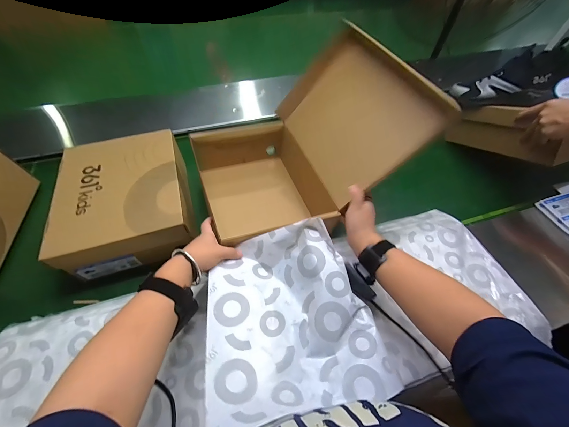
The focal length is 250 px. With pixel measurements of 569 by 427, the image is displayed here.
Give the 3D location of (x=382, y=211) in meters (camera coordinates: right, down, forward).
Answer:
(0.333, -0.005, 0.840)

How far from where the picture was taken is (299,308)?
0.361 meters

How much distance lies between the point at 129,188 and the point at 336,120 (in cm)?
44.2

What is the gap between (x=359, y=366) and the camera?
0.304 m

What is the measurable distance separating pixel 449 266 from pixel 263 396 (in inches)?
16.32

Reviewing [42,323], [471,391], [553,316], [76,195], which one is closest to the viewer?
[471,391]

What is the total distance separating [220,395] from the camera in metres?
0.265

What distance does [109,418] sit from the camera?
21.1 cm

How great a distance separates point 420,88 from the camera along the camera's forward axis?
375 mm

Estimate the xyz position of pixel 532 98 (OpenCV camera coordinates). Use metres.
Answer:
(0.561, -0.260, 0.562)

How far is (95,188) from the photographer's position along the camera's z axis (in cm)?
49.8

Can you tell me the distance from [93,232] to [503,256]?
1157mm

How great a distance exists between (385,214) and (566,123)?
0.450 meters

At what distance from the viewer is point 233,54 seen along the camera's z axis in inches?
71.59

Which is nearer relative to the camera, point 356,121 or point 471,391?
point 471,391

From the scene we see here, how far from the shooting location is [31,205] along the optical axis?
0.582 m

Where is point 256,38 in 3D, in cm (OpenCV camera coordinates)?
(-20.0, -124.2, 176.9)

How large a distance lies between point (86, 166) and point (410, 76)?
0.641 metres

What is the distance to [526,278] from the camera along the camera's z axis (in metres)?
0.800

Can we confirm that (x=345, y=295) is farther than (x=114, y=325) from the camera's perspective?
Yes

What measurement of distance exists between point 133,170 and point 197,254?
0.295 metres

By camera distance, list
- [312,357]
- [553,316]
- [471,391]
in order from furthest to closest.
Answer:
[553,316], [312,357], [471,391]

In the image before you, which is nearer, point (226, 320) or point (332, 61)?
point (226, 320)
